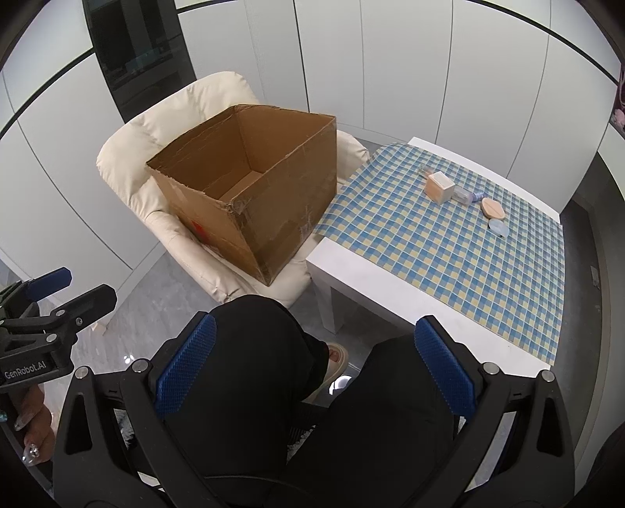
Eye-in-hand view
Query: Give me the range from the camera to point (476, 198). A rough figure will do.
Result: About 47 cm.
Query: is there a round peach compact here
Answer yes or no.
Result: Yes
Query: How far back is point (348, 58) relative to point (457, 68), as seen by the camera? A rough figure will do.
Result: Just about 30 cm.
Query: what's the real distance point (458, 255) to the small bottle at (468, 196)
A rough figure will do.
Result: Close to 15 cm.
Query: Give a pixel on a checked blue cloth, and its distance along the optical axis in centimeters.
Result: (449, 250), 42 cm
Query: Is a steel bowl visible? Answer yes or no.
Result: No
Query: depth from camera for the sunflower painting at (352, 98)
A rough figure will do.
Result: No sunflower painting in view, so I can't say.
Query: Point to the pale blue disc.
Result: (498, 228)
